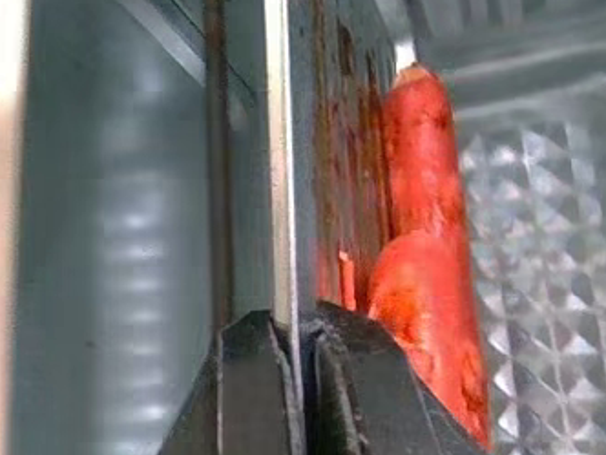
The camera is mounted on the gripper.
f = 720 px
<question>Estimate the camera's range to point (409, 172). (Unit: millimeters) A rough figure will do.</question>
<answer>The camera is separated from point (409, 172) by 169 mm.</answer>
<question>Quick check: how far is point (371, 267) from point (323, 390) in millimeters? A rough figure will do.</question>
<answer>Straight-line distance, point (371, 267) to point (323, 390): 66 mm.</answer>
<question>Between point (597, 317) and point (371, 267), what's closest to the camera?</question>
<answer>From the camera's viewpoint, the closer of point (597, 317) and point (371, 267) is point (371, 267).</answer>
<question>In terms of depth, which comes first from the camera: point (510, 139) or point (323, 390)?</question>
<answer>Out of point (510, 139) and point (323, 390), closest to the camera is point (323, 390).</answer>
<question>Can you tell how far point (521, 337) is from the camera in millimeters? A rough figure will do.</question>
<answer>The z-distance from the camera to point (521, 337) is 275 mm.</answer>
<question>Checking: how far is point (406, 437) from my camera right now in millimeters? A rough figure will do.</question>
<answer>Point (406, 437) is at a depth of 68 mm.</answer>
